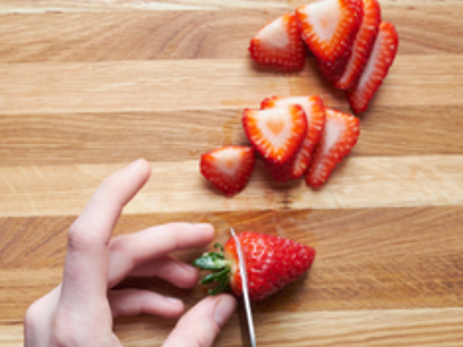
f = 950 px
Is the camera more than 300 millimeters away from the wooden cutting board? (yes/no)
yes
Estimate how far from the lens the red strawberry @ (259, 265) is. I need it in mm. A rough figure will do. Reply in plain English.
Its depth is about 470 millimeters.
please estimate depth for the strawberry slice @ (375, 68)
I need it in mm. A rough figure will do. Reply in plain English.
The strawberry slice @ (375, 68) sits about 493 millimeters away.
